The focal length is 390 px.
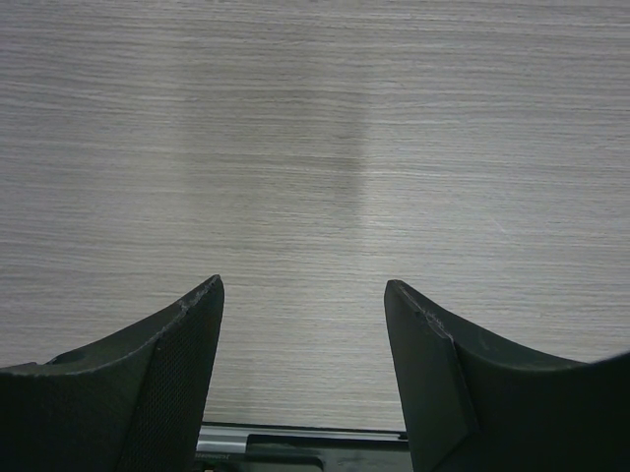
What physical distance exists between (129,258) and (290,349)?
0.148 meters

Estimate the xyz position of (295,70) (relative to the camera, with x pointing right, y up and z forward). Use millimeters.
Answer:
(-14, 116, 267)

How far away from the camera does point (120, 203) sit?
0.953 ft

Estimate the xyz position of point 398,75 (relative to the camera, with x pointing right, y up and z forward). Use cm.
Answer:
(5.7, 11.3, 26.7)

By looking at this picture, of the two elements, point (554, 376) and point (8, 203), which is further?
point (8, 203)

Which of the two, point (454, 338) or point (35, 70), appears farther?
point (35, 70)

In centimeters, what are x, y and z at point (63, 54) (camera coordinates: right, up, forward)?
(-17.5, 12.8, 26.5)

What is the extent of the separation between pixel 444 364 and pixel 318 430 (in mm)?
292

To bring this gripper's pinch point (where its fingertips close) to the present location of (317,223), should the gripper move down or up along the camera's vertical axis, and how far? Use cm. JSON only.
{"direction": "up", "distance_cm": 2.9}

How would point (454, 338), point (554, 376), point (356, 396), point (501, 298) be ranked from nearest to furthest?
point (554, 376) → point (454, 338) → point (501, 298) → point (356, 396)

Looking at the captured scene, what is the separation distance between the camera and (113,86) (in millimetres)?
270

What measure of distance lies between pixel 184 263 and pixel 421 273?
0.186 meters

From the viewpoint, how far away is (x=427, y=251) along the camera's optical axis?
298 mm

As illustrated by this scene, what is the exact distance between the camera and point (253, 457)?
0.345 meters

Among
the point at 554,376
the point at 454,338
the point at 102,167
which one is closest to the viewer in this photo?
the point at 554,376

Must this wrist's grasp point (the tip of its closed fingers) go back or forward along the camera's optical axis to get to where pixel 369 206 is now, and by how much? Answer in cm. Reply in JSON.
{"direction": "forward", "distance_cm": 14.0}

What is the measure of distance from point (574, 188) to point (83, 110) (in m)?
0.364

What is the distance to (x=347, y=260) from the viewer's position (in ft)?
0.985

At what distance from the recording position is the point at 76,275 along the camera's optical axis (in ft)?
0.999

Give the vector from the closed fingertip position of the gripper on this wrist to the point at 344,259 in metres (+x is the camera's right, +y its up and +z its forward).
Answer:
(0.025, 0.002, 0.151)

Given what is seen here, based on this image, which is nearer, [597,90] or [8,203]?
[597,90]

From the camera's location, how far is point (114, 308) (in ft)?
1.021

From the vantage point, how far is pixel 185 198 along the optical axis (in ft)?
0.948

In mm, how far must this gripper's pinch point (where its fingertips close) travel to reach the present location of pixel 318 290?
159

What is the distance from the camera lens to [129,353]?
0.076m

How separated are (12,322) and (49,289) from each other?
46 millimetres

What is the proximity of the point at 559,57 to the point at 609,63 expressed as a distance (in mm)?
35
